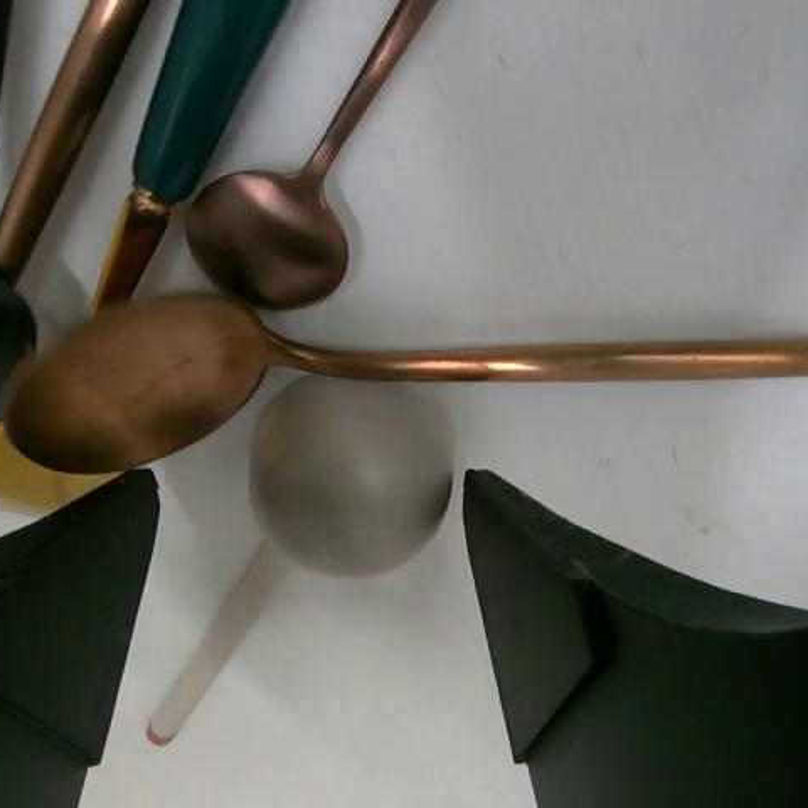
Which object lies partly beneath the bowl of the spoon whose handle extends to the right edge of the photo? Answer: The utensil with the teal handle lies partly beneath the bowl of that spoon.
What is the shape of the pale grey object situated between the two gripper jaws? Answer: The main part of the pale grey object appears round, with a thin, straight stem extending from it.
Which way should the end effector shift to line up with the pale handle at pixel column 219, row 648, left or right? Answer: Left.
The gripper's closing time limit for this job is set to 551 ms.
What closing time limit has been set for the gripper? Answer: 551 ms
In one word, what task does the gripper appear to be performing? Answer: Grasping
